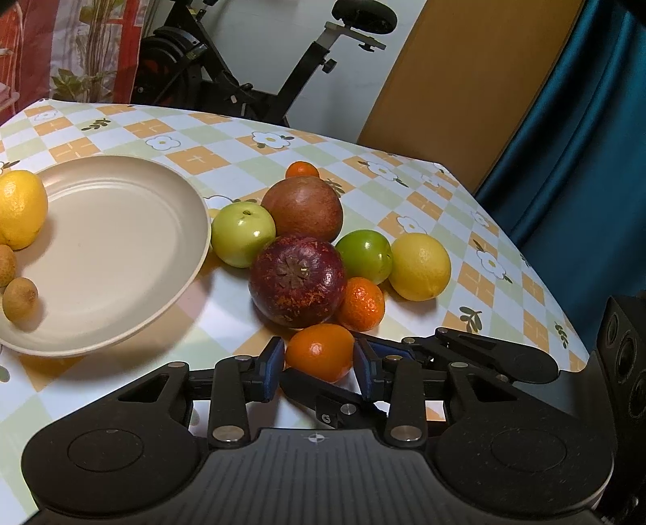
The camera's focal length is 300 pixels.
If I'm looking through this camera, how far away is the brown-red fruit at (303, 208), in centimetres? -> 20.9 cm
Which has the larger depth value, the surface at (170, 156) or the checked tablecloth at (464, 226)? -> the checked tablecloth at (464, 226)
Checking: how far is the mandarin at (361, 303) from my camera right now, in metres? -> 0.194 m
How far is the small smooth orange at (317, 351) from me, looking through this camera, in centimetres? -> 14.6 cm
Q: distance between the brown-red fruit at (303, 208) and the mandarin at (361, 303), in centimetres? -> 7.7 cm
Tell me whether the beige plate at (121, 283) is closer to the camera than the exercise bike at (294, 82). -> yes
